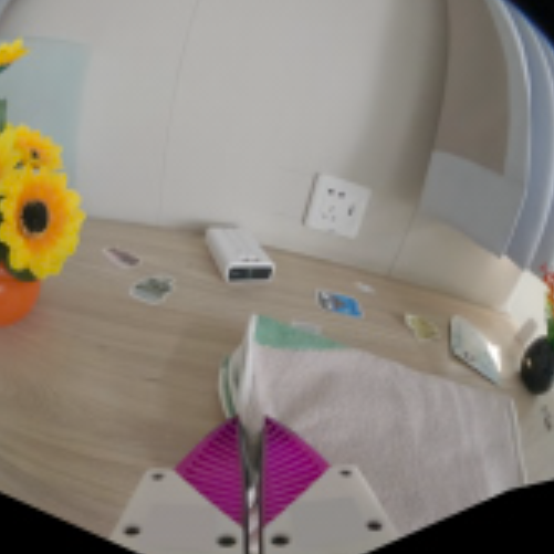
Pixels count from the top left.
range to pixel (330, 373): 24.9 cm
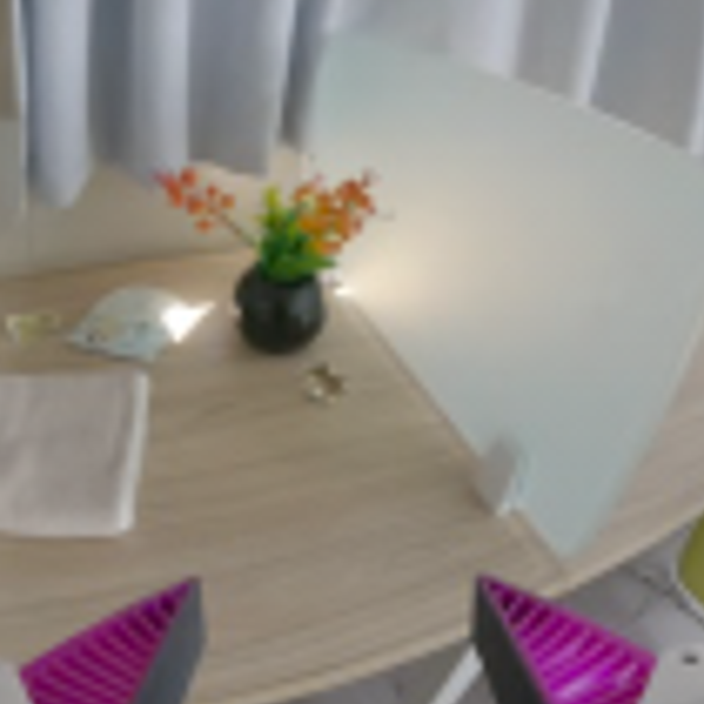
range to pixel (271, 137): 64.7 cm
